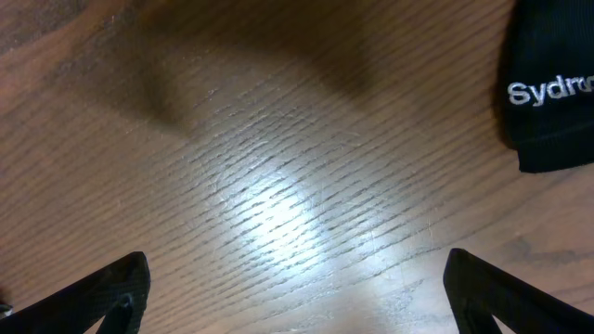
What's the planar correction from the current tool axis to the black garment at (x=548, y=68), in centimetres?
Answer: 9.9 cm right, 5.7 cm up
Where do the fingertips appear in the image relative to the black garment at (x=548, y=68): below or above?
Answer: below
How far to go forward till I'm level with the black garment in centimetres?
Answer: 5.1 cm
